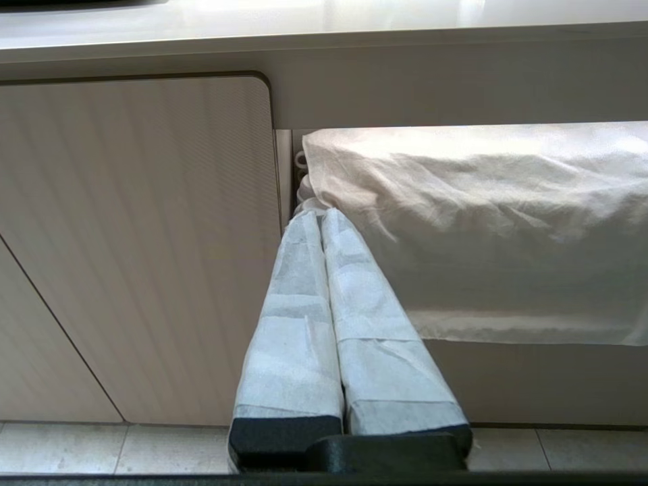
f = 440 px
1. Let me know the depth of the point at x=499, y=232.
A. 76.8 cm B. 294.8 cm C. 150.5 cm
A
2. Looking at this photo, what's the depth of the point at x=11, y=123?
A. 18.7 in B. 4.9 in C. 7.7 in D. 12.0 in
A
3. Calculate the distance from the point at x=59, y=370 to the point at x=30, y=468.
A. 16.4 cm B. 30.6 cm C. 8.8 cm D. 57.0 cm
B
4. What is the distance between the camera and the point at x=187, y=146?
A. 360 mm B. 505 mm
B
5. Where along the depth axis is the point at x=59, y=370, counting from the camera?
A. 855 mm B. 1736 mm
A
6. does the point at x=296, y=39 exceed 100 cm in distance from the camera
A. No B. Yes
A
